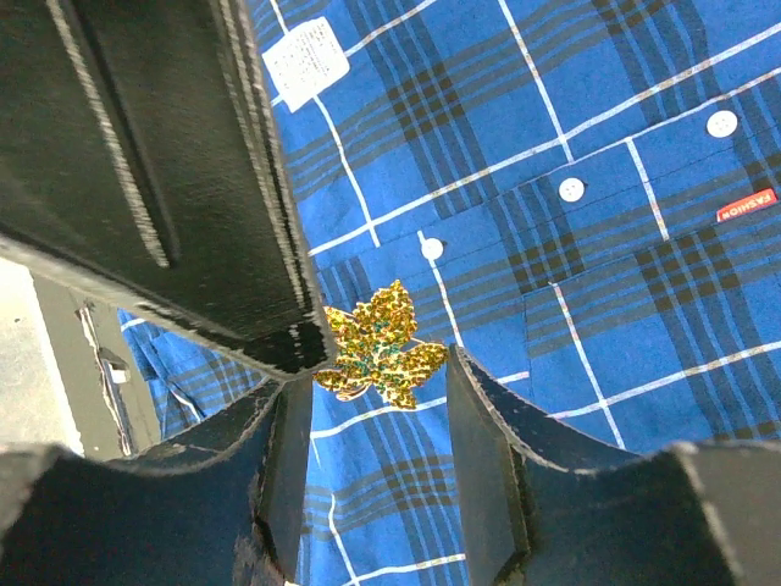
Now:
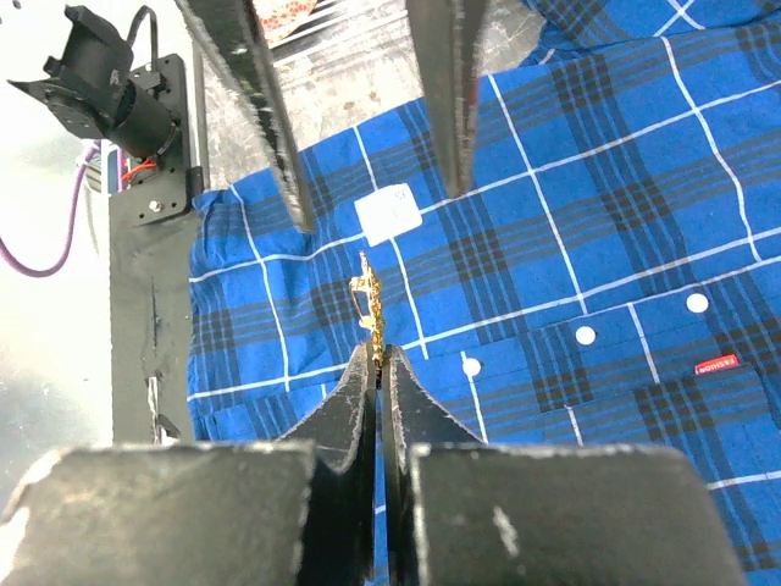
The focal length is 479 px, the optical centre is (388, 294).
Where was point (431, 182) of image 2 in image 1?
[354, 8]
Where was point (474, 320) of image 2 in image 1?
[429, 189]
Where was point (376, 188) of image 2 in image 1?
[286, 30]
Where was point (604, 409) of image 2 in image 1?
[599, 281]
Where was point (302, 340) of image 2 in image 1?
hidden
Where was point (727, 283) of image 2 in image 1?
[766, 89]
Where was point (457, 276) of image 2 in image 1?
[402, 135]
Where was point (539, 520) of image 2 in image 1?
on the gripper
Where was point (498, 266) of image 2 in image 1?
[453, 113]
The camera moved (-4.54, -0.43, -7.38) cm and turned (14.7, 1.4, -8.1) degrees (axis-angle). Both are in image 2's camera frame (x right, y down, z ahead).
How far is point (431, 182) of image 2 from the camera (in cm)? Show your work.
In image 1: (354, 8)
Lens distortion: small
Corrected for the turn = (354, 8) rotated by (-14.7, -1.4, 8.1) degrees = (375, 152)
Disparity in x = 375 - 431 = -56 px
Pixels from centre = 375 - 388 = -13 px
Depth = (focal length * move right - pixels from centre * move ahead) / disparity = (479 * (-4.54) - (-13) * (-7.38)) / (-56) = (-2174.66 - 95.94) / (-56) = -2270.6 / (-56) = 40.5 cm
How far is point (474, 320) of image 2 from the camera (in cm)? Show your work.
In image 1: (429, 189)
Lens distortion: small
Corrected for the turn = (429, 189) rotated by (-14.7, -1.4, 8.1) degrees = (422, 319)
Disparity in x = 422 - 474 = -52 px
Pixels from centre = 422 - 388 = 34 px
Depth = (focal length * move right - pixels from centre * move ahead) / disparity = (479 * (-4.54) - 34 * (-7.38)) / (-52) = (-2174.66 - (-250.92)) / (-52) = -1923.74 / (-52) = 37.0 cm
